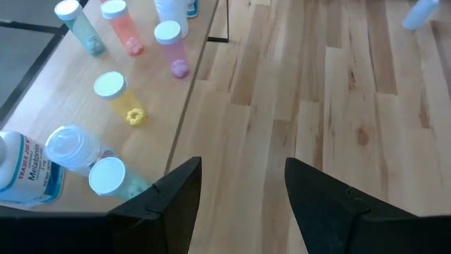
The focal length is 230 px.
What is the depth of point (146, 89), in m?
0.266
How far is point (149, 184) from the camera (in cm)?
21.7
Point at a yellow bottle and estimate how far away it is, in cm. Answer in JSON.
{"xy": [111, 86], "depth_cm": 19.5}
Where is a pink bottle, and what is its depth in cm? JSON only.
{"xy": [169, 37], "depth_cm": 21.9}
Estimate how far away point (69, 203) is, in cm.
21.2
